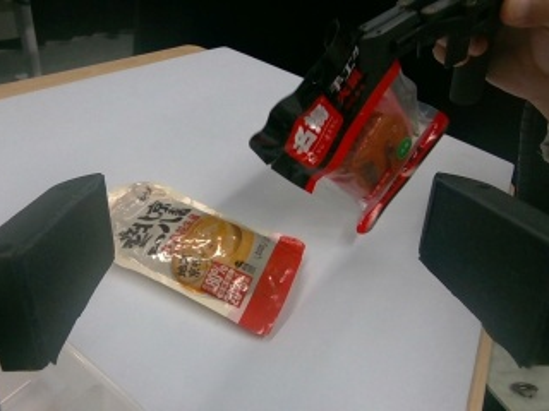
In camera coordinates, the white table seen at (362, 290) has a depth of 29 centimetres.
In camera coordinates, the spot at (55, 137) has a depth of 35 centimetres.
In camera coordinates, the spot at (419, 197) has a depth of 42 centimetres.
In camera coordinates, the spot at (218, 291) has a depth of 25 centimetres.
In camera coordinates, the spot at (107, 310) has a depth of 23 centimetres.
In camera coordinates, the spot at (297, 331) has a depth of 25 centimetres.
